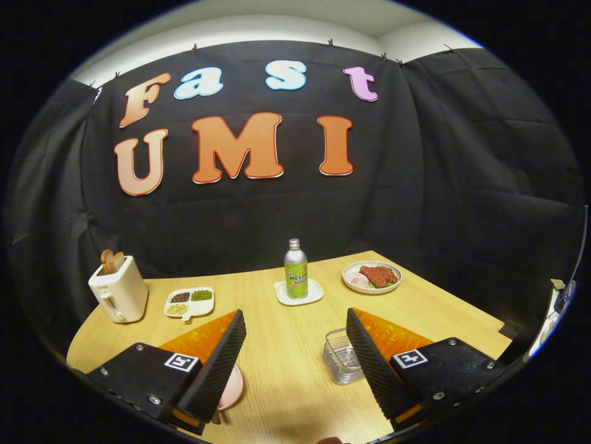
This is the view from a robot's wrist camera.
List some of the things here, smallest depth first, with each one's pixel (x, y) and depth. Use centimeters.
1. white divided plate: [203, 308], 47.0 cm
2. green bottle: [295, 261], 50.1 cm
3. white divided plate: [315, 292], 55.6 cm
4. orange letter: [132, 179], 61.6 cm
5. orange letter: [257, 138], 68.4 cm
6. orange letter: [336, 162], 77.4 cm

